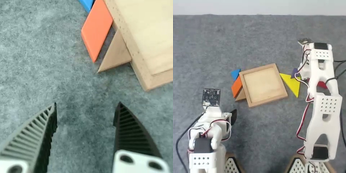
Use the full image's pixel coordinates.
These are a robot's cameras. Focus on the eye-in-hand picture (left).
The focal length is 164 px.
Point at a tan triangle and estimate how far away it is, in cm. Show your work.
Location: (115, 54)
Opposite edges: (107, 50), (130, 61)
Size in the image = √((130 - 107)² + (61 - 50)²) = 25 px
Real size ≈ 2.2 cm
Depth = focal length × real size / size in the image = 164 × 2.2 / 25 = 14.4 cm
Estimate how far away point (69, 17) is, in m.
0.16
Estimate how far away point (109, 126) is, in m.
0.13
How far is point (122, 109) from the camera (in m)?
0.12
